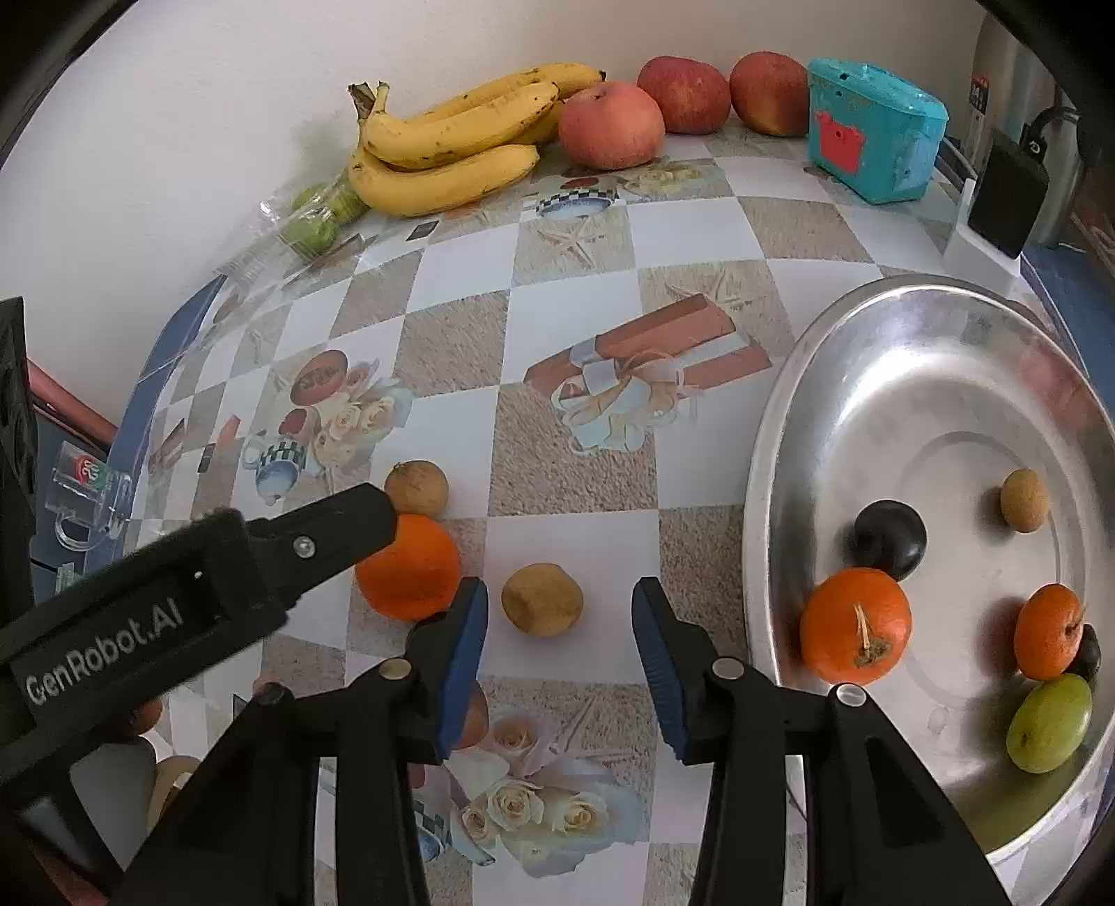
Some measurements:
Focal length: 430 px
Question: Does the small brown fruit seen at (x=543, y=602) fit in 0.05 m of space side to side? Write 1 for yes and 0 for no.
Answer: 1

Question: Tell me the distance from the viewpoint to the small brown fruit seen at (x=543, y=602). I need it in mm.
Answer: 129 mm, roughly.

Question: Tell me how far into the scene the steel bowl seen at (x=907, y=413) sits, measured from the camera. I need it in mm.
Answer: Roughly 131 mm from the viewpoint.

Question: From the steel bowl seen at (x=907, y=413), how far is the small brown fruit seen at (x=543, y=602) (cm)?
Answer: I'd say 16.2 cm.

